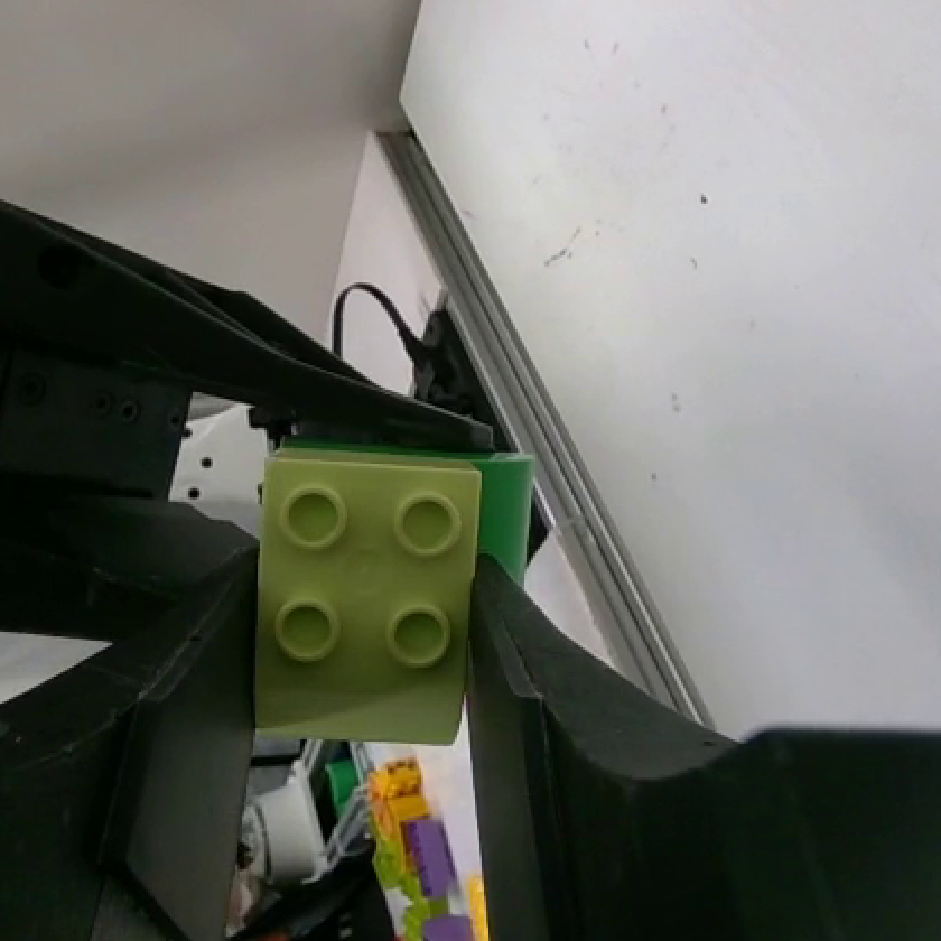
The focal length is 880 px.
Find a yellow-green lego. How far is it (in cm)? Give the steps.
Location: (368, 534)
Edges: (355, 738), (374, 454)
Size in the image = √((374 - 355)² + (738 - 454)²) = 285 px
Real size ≈ 4.3 cm
Depth = focal length × real size / size in the image = 880 × 4.3 / 285 = 13.3 cm
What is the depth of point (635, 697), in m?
0.09
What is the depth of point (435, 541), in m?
0.13
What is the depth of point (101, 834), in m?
0.07
